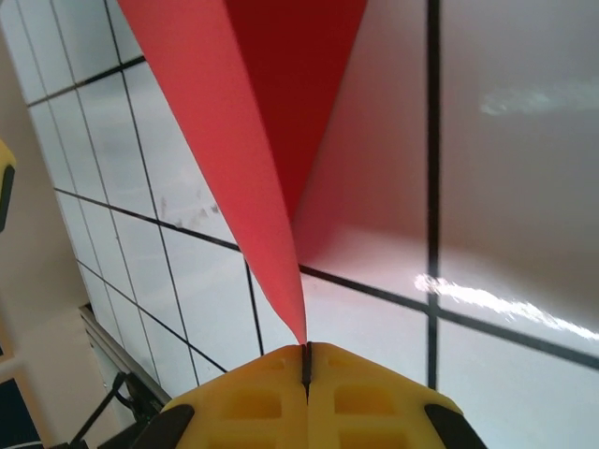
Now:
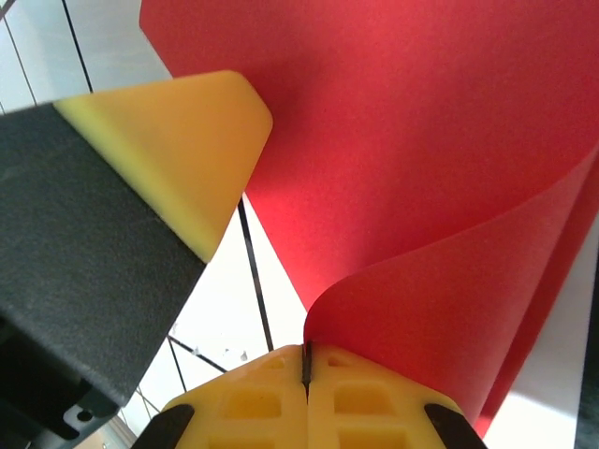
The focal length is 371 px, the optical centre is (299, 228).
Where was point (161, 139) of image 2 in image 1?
out of view
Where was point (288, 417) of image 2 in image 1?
on the gripper
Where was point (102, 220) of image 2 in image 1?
out of view
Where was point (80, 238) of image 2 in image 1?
out of view
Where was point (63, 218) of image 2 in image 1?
out of view
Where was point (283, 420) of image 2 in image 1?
on the gripper
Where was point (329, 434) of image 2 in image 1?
on the gripper
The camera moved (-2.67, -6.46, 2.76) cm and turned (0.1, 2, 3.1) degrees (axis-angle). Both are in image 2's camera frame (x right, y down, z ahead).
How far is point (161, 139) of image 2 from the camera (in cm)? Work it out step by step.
Same point in image 1: out of view, so can't triangulate
Depth ≈ 6.5 cm
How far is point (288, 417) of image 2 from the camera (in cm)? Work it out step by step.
Same point in image 1: it moves with the camera, so can't triangulate
Depth ≈ 6.0 cm
